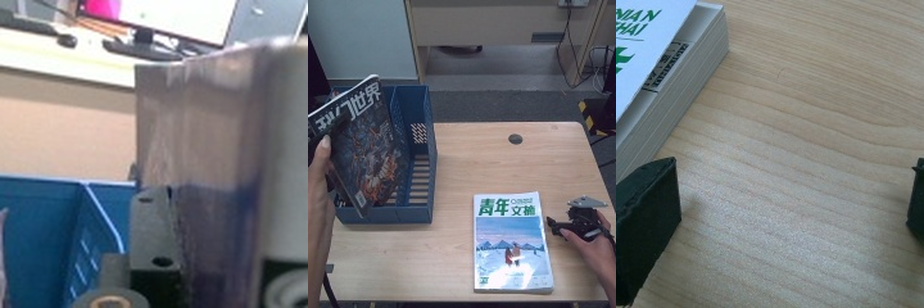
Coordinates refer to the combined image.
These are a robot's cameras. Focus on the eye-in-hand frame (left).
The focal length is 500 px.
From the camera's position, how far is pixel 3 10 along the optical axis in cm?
180.6

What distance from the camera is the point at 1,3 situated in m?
1.865

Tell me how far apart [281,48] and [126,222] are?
305 millimetres

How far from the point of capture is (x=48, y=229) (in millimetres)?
317

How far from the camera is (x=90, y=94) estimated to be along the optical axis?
154.4 cm

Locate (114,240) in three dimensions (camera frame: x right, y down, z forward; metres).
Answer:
(-0.021, 0.046, 0.259)

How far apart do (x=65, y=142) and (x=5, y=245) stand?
129.0 centimetres

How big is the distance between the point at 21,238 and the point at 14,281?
0.033 metres

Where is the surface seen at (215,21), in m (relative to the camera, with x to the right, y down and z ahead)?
(0.240, -0.514, 1.998)

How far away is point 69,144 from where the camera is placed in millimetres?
1589

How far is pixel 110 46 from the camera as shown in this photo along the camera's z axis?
1726mm

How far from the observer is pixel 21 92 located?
57.52 inches

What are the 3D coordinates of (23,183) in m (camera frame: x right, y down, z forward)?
(-0.080, 0.018, 0.300)

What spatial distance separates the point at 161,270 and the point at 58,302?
28.1 centimetres

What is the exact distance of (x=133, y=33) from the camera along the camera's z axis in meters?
1.973

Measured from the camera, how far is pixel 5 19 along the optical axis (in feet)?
5.413
